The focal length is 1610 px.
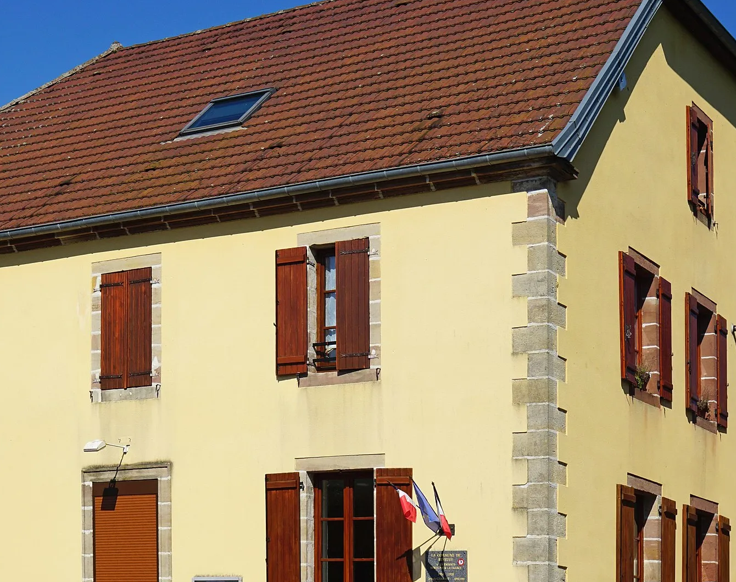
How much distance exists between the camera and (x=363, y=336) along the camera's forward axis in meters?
16.9

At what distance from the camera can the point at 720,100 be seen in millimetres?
21770

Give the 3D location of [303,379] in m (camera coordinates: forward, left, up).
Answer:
(17.23, 0.69, -0.95)

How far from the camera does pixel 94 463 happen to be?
728 inches

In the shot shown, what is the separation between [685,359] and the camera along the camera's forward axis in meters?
19.5

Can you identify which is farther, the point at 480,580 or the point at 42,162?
the point at 42,162

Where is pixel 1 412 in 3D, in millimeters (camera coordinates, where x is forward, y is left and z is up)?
(19224, 4407, -1462)

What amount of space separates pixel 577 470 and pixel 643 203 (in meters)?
3.86

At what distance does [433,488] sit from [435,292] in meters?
2.00

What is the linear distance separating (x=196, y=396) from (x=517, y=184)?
4440 millimetres

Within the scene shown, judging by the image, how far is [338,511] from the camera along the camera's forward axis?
672 inches

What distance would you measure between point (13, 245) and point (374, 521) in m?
5.97

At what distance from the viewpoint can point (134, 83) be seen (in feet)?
73.6

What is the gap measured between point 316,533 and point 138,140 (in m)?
6.06

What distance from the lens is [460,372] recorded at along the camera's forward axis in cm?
1626

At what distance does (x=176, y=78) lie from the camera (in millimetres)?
22014

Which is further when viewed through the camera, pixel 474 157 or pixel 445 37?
pixel 445 37

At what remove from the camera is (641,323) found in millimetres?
18635

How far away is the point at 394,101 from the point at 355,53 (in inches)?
82.1

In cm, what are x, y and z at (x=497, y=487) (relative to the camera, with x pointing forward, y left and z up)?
(1583, -127, -193)

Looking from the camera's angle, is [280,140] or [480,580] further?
[280,140]
